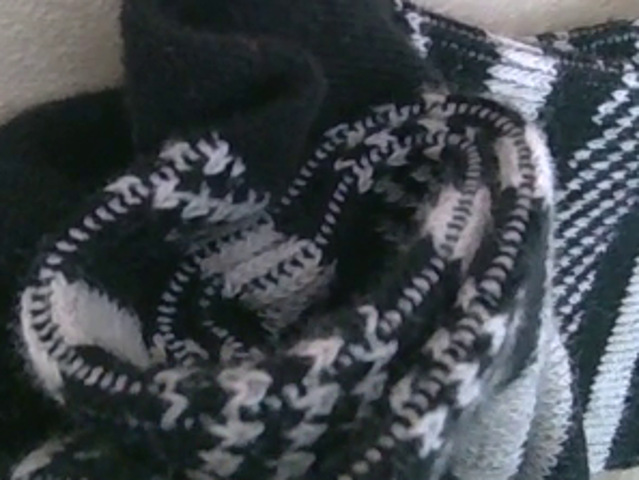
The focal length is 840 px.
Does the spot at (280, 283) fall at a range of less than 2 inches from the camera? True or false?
false
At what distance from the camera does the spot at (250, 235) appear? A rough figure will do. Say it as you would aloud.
three inches
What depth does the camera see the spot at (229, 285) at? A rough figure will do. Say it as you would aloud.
three inches
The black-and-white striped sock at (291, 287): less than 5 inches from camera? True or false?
true
